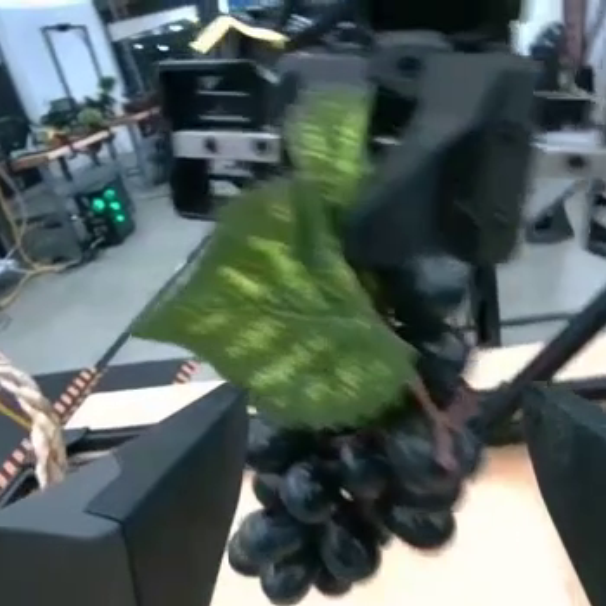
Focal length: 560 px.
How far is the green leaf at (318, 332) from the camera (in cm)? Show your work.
Physical span ≈ 5.2 cm
Edge pixels: (206, 247), (399, 393)
Span in pixels = √((399 - 206)² + (393 - 247)²) = 242 px
Depth = focal length · physical span / span in pixels = 560 · 5.2 / 242 = 12.0 cm
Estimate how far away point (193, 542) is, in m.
0.082
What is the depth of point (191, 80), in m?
0.201
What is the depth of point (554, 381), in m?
0.608
